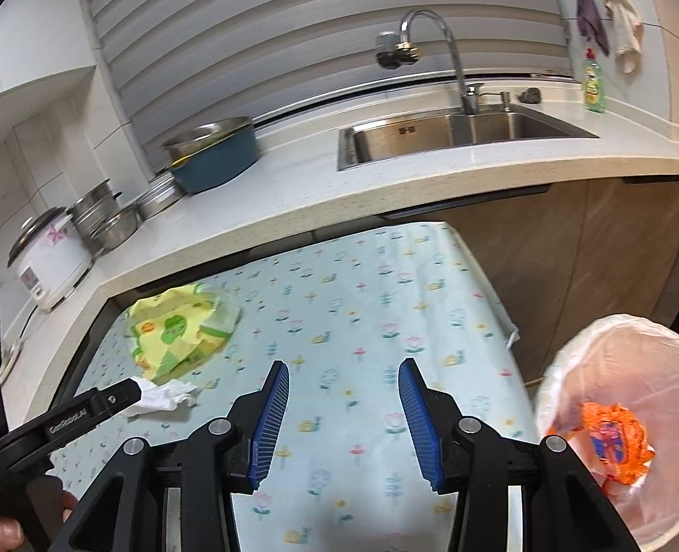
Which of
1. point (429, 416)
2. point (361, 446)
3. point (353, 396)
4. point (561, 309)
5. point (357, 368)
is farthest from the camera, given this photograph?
point (561, 309)

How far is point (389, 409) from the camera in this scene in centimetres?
22.4

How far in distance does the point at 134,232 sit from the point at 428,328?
850mm

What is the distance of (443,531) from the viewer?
0.443ft

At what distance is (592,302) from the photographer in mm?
567

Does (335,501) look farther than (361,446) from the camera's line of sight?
No

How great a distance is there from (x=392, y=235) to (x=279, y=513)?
369 mm

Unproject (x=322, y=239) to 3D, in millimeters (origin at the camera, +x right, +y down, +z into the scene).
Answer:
(-27, -59, 480)

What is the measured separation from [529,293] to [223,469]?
2.139 feet

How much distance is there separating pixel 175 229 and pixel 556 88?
1.273 metres

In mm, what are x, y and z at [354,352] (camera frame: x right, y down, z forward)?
(15, 73, 282)

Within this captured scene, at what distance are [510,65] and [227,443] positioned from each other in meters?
1.207

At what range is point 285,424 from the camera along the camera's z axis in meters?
0.240

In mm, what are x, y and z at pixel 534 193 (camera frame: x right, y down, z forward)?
(311, -138, 397)

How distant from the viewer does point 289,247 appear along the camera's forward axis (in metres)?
0.486

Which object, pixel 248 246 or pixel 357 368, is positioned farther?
pixel 248 246

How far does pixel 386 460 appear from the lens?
7.52 inches

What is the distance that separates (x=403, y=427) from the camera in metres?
0.208

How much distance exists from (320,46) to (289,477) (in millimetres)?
1037

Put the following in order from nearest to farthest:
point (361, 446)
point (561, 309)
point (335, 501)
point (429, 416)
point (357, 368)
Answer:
point (429, 416) < point (335, 501) < point (361, 446) < point (357, 368) < point (561, 309)

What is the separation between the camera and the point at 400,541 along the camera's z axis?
13.8 cm

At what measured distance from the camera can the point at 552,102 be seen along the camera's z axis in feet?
2.366

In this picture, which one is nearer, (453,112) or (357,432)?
(357,432)
